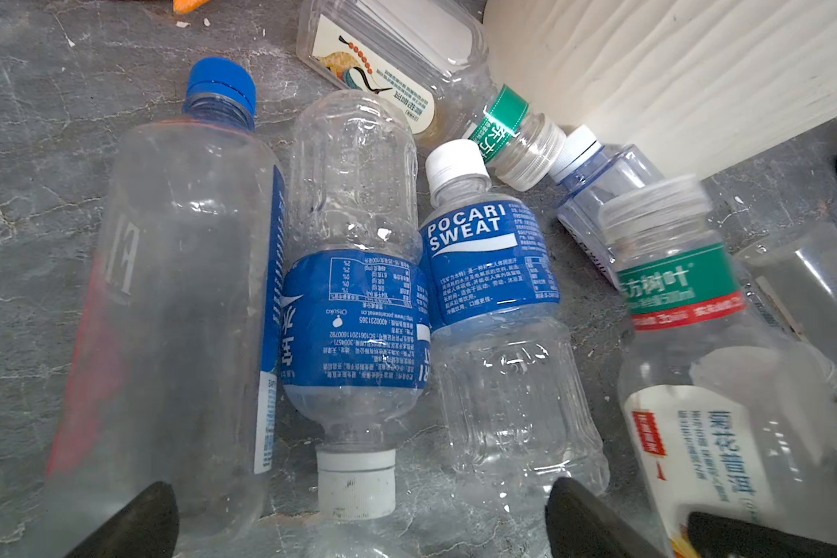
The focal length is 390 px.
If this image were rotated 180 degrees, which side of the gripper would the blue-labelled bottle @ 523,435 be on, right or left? Left.
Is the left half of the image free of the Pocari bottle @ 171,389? No.
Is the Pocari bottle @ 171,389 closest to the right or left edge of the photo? Left.
